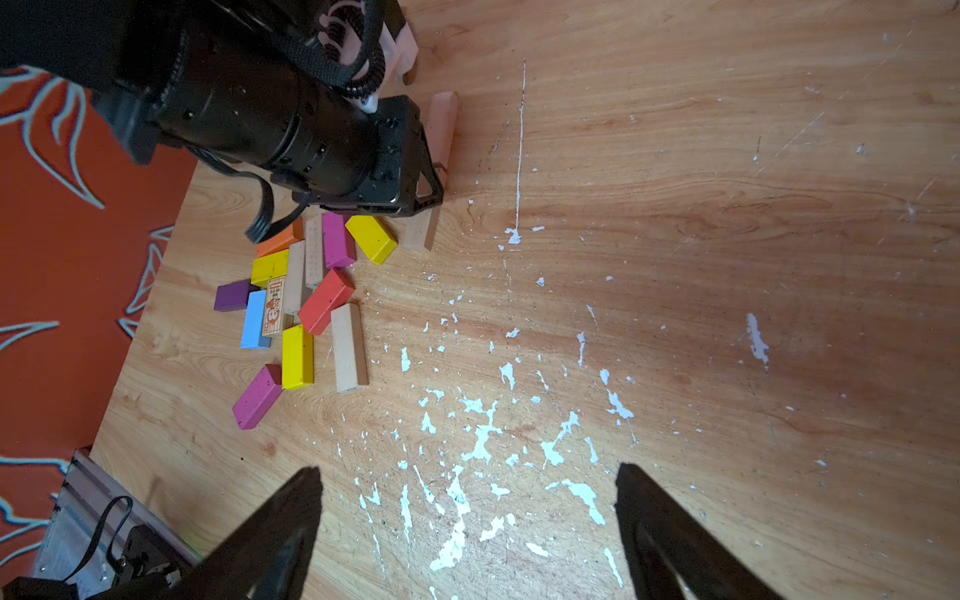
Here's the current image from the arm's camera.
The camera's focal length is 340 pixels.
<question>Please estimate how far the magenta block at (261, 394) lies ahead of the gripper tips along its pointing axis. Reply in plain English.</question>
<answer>The along-axis distance from the fingertips to the magenta block at (261, 394) works out to 20.2 cm.</answer>
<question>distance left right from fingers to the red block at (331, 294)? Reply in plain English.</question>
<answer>The side offset from the fingertips to the red block at (331, 294) works out to 14.3 cm left.</answer>
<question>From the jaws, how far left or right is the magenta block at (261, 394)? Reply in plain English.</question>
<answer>For the fingers to line up with the magenta block at (261, 394), the hand should shift 21.7 cm left.</answer>
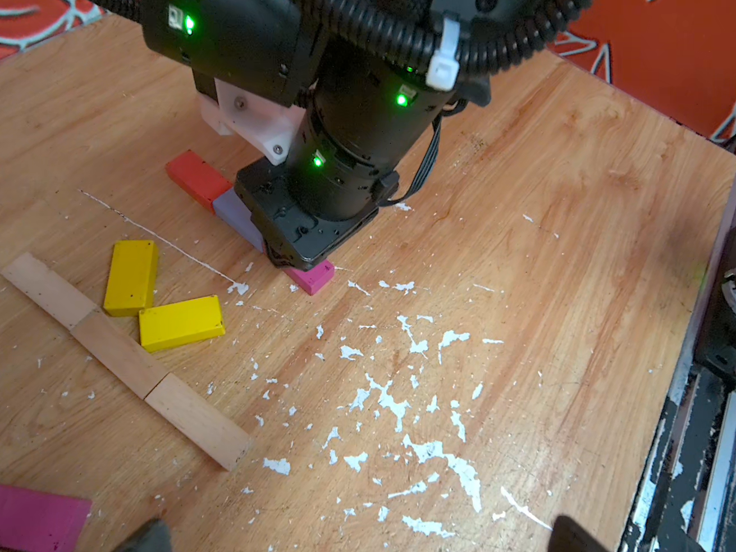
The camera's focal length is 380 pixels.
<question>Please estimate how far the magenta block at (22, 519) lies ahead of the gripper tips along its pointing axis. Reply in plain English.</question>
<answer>The along-axis distance from the fingertips to the magenta block at (22, 519) works out to 8.8 cm.</answer>
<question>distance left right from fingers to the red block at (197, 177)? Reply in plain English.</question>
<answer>The side offset from the fingertips to the red block at (197, 177) works out to 15.0 cm left.</answer>
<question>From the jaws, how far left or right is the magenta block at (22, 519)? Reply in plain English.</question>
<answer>For the fingers to line up with the magenta block at (22, 519), the hand should shift 20.1 cm left.</answer>
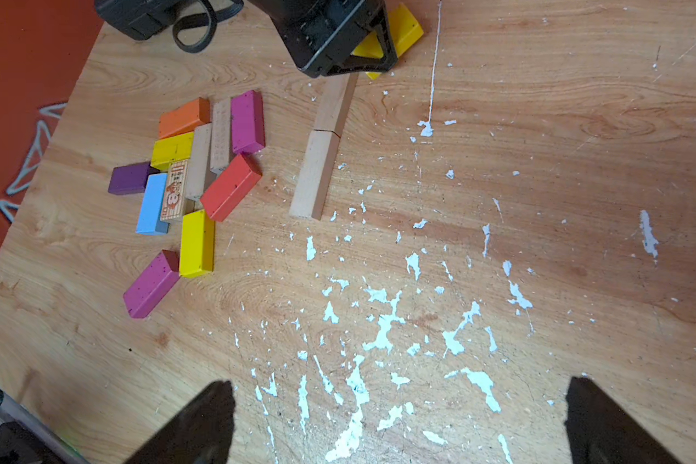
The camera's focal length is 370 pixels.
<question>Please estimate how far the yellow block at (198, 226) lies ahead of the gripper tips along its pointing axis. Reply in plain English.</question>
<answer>The along-axis distance from the fingertips to the yellow block at (198, 226) works out to 24.6 cm.</answer>
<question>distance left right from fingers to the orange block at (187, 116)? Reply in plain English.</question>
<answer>The side offset from the fingertips to the orange block at (187, 116) works out to 24.5 cm left.</answer>
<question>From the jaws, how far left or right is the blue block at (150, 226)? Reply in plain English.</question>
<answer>For the fingers to line up with the blue block at (150, 226), the hand should shift 26.7 cm left.</answer>
